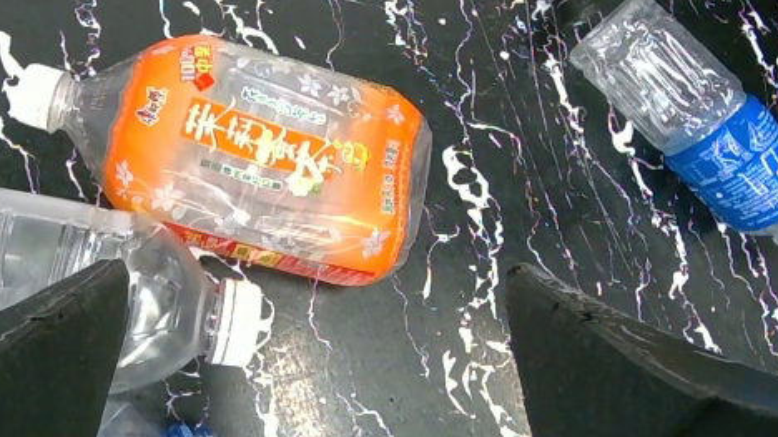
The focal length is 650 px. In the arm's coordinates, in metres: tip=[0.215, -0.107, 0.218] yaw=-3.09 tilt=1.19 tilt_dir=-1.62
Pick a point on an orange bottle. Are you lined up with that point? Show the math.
Orange bottle: pixel (245, 160)
Where the gripper would land if lowered straight down: (233, 334)
Gap right in the image ~ 0.000 m
Gap up in the image ~ 0.077 m
Image right, in the arm's axes = (cos(yaw), sin(yaw)) = (cos(-3.09), sin(-3.09)) = (-0.999, -0.052)
Image up, in the arm's axes = (-sin(yaw), cos(yaw)) = (0.052, -0.999)
Move = gap right * image right + gap up * image up = 0.000 * (-0.999, -0.052) + 0.077 * (0.052, -0.999) = (0.004, -0.077) m
New position = tip + move = (0.215, -0.107) + (0.004, -0.077) = (0.219, -0.184) m
Length of the move = sqrt(0.004**2 + (-0.077)**2) = 0.077 m
Lined up (within 0.02 m)? 0.077 >= 0.02, so no
